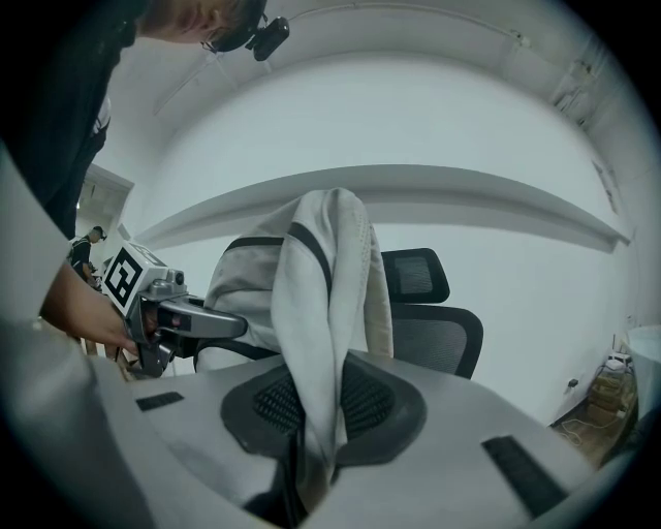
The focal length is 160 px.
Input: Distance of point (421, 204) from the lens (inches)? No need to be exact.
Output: Point (421, 204) sits about 22in away.
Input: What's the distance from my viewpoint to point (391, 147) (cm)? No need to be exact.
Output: 46cm or so.
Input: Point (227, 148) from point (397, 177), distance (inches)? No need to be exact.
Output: roughly 36in
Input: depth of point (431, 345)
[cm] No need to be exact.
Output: 35cm, roughly.
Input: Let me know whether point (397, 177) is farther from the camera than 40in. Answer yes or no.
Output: no
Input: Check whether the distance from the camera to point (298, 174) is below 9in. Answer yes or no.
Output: no
